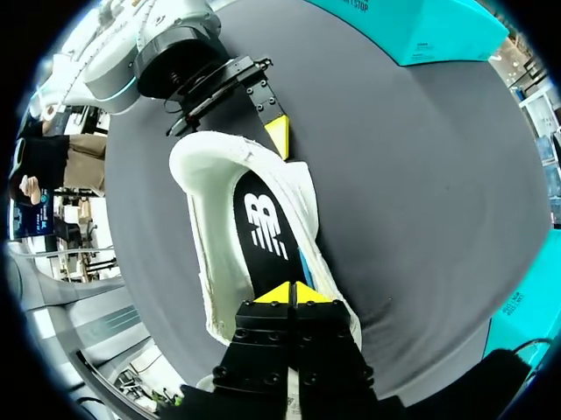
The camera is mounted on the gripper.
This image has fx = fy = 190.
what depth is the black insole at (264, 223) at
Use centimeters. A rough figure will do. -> 15
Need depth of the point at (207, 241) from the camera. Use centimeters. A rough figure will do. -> 12
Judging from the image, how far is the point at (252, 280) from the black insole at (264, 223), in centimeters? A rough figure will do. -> 5
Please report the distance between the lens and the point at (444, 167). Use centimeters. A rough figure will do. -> 15
